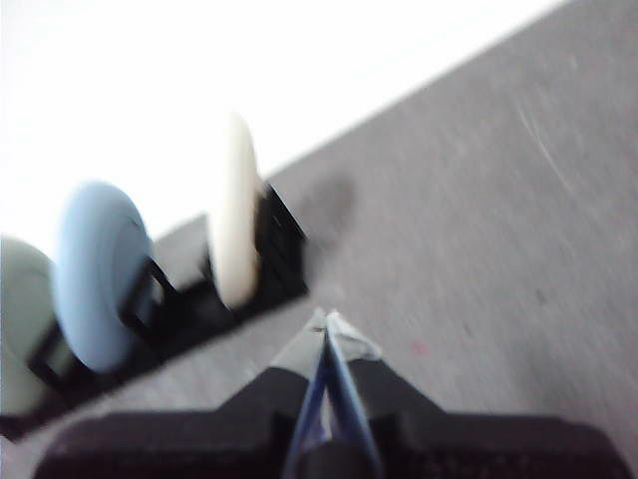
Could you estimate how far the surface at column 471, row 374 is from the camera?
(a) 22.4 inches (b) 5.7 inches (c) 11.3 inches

c

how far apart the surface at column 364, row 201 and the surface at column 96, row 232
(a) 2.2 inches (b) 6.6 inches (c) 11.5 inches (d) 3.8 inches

c

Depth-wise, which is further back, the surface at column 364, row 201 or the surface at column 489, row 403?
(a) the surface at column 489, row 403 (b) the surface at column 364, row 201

b

